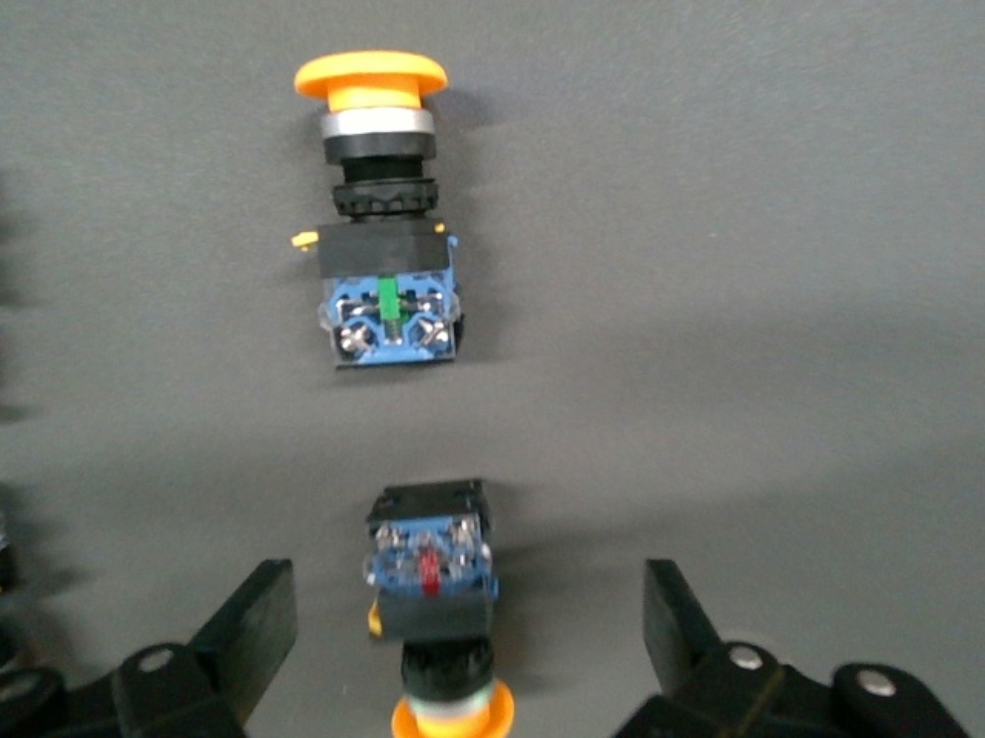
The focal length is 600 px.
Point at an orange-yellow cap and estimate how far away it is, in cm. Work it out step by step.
Pixel: (350, 80)
Opposite edges: (294, 84), (445, 75)
Span in the image = √((445 − 294)² + (84 − 75)²) = 151 px
Actual span ≈ 3.7 cm
Distance = focal length × actual span ÷ span in the image = 600 × 3.7 ÷ 151 = 14.7 cm
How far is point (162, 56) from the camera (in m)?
0.171
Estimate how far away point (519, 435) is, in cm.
19.4
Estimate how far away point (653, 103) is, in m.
0.174
